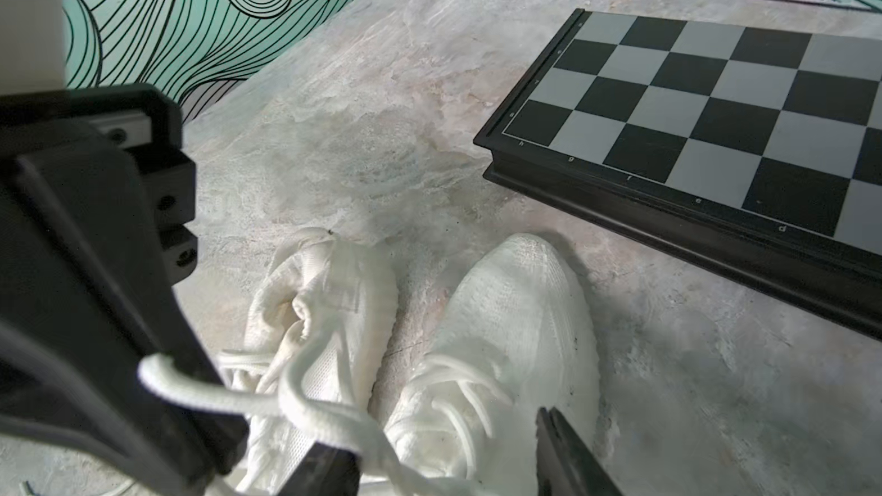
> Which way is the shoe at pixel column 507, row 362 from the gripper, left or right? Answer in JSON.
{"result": "right"}
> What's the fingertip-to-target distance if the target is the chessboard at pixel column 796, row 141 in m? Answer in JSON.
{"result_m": 0.232}
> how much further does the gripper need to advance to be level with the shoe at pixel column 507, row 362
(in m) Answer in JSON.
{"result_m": 0.073}
